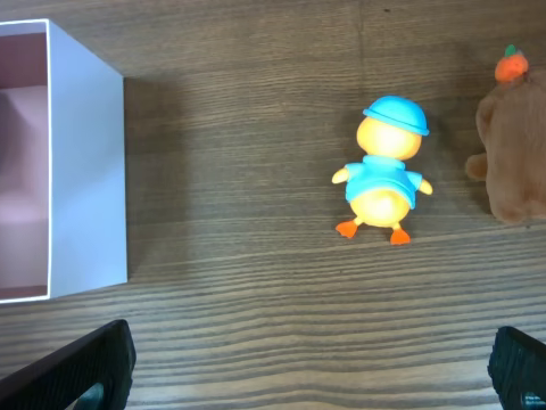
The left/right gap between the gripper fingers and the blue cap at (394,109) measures 0.056 m to the right.
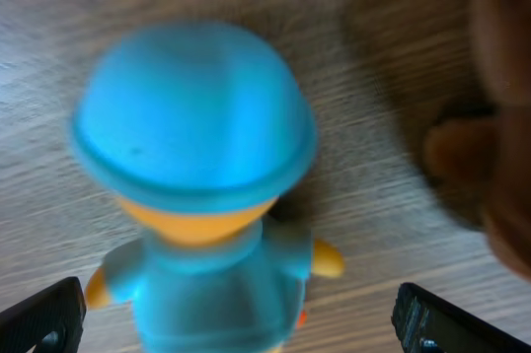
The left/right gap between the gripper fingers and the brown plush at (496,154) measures 0.072 m to the right.
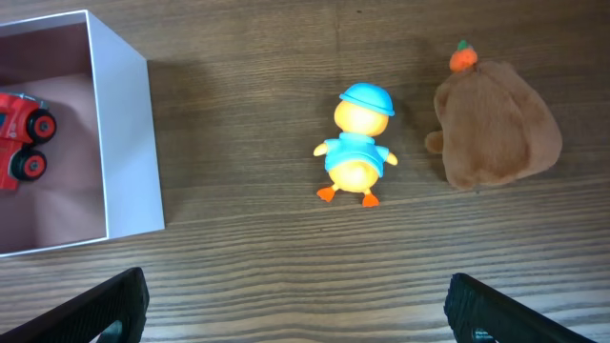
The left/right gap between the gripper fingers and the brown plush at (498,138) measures 0.155 m to the right.
